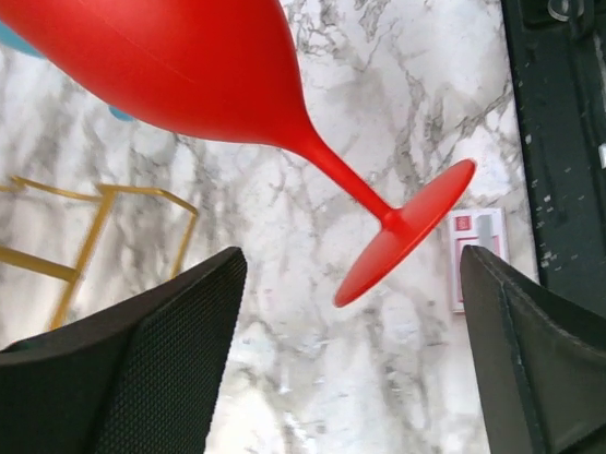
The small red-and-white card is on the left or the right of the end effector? right
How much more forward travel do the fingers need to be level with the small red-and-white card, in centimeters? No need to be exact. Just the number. 11
